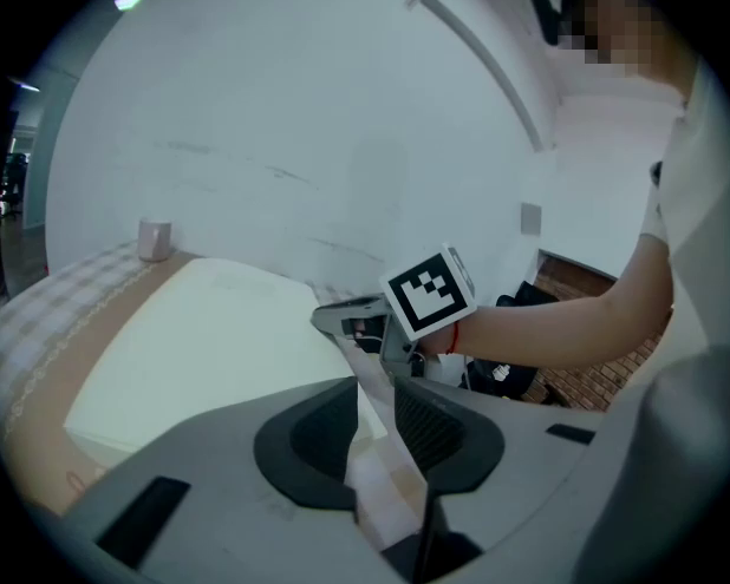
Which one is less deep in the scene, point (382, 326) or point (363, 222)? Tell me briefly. Should be point (382, 326).
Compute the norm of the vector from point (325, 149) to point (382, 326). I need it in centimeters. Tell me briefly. ~52.6 centimetres
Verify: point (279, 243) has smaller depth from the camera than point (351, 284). Yes
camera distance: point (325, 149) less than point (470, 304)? No
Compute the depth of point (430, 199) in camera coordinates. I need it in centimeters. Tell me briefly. It's about 61.7 centimetres away.
